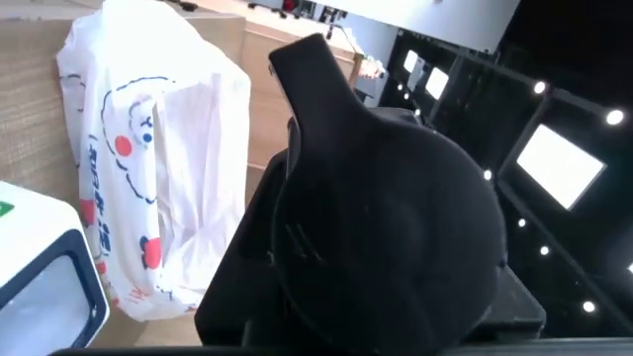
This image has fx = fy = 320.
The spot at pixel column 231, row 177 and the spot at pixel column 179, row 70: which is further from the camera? the spot at pixel column 231, row 177
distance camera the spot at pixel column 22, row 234 171 millimetres
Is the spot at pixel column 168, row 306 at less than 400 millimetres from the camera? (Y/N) Y
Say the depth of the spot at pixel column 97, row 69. 221 millimetres
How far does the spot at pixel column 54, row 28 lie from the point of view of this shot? 217 millimetres
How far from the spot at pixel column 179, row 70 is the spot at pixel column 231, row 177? 231 millimetres
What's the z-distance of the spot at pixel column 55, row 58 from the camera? 223 millimetres
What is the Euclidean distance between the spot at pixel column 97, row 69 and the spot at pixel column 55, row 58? 32 millimetres
